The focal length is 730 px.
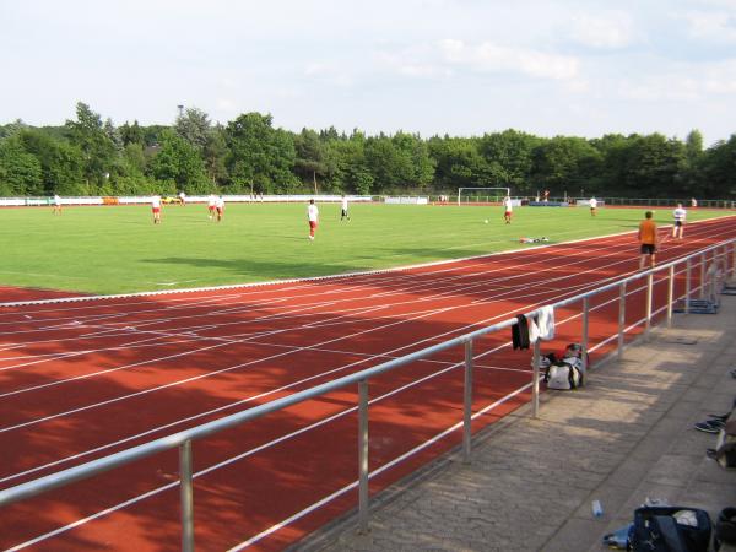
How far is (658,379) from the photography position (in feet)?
29.5

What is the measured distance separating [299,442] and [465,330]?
19.7 feet

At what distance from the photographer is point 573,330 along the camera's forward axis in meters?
12.3

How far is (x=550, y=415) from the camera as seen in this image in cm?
758

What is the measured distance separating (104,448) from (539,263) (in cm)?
1851

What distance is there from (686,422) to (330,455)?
141 inches

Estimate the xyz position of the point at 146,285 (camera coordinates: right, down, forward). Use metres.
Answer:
(-5.56, 0.23, 18.23)

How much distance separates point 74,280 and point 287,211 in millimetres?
48164

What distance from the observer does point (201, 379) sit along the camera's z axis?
9.27 metres

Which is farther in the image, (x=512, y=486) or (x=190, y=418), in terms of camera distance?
(x=190, y=418)

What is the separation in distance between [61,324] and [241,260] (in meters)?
10.9

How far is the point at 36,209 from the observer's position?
2827 inches

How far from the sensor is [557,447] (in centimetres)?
662

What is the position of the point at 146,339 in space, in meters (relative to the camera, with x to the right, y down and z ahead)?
(-3.61, 1.03, 11.82)

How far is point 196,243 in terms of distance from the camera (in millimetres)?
30484

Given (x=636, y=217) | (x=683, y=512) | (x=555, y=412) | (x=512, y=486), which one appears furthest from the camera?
(x=636, y=217)

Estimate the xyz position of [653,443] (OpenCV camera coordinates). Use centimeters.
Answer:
(262, 154, 668)

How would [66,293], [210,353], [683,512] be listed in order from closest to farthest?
[683,512]
[210,353]
[66,293]

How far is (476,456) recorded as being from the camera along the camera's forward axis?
20.8 ft

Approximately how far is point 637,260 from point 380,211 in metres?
44.5

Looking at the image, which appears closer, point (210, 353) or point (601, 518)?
point (601, 518)

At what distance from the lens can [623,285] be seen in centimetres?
1009

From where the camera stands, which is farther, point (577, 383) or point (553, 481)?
point (577, 383)
